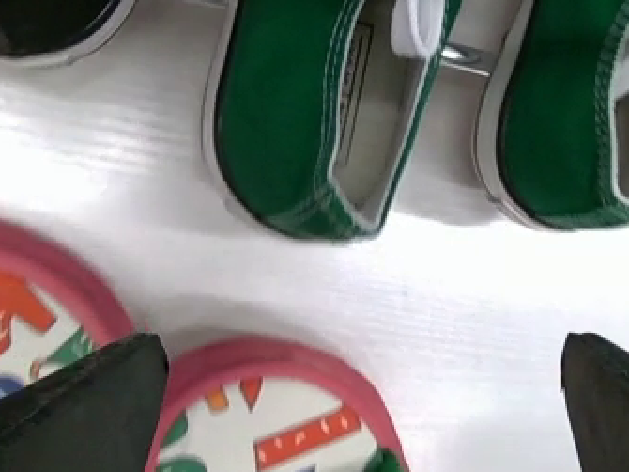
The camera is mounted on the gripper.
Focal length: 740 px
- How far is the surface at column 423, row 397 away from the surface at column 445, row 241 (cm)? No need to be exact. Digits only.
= 7
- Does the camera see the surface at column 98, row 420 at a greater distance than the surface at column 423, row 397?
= No.
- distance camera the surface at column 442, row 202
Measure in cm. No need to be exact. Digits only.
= 31
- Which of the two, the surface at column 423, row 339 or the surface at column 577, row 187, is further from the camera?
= surface at column 423, row 339
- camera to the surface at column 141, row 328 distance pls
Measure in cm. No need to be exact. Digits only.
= 29
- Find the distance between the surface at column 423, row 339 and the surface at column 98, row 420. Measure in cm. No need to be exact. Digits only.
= 21
